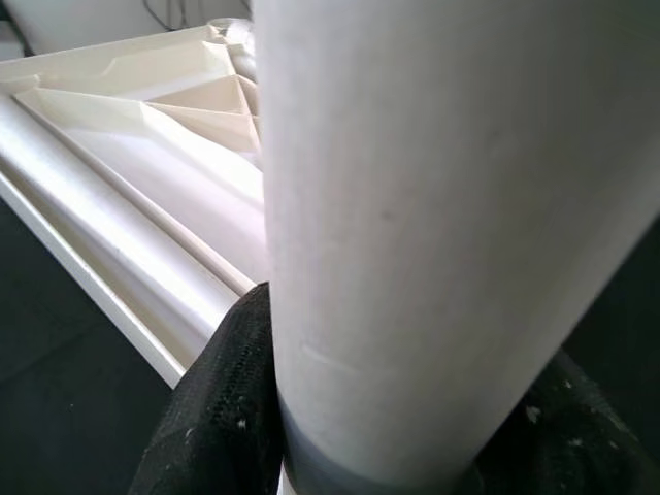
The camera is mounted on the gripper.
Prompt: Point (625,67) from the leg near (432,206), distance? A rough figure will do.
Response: 0.02 meters

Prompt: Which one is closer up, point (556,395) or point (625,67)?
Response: point (625,67)

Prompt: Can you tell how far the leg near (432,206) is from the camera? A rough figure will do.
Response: 0.05 meters

